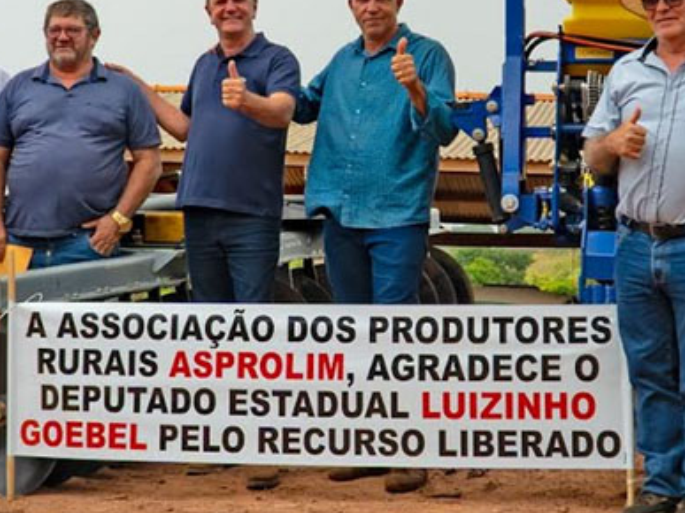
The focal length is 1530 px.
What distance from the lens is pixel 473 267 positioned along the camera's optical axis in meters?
17.9

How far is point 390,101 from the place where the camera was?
6242mm

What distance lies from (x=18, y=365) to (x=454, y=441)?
1771mm

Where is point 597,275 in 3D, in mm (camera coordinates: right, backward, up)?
(981, -5861, -72)

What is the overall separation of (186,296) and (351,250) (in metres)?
2.04

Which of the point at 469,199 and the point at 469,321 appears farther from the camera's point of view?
the point at 469,199

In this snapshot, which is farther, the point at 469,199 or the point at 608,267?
the point at 469,199

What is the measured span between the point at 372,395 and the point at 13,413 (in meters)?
1.44

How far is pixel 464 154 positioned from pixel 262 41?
4.70 metres

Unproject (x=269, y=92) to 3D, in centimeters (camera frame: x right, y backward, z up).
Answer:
(-31, -651, 70)

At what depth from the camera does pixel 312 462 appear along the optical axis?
6050 mm

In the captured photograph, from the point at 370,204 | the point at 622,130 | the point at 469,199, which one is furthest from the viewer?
the point at 469,199

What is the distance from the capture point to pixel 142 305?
620cm

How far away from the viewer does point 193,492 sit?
6.38 metres

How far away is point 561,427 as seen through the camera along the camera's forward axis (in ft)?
19.1

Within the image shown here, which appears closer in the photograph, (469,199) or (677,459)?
(677,459)

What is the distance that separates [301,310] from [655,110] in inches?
64.4

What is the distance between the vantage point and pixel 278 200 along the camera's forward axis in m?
6.71

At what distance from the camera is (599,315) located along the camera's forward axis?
578cm

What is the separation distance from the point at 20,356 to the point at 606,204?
2.40 meters

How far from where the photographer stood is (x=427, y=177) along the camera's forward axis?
20.5 feet

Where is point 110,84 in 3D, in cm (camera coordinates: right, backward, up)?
(-102, -682, 76)

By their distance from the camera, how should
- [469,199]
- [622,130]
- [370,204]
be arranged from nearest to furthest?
[622,130]
[370,204]
[469,199]
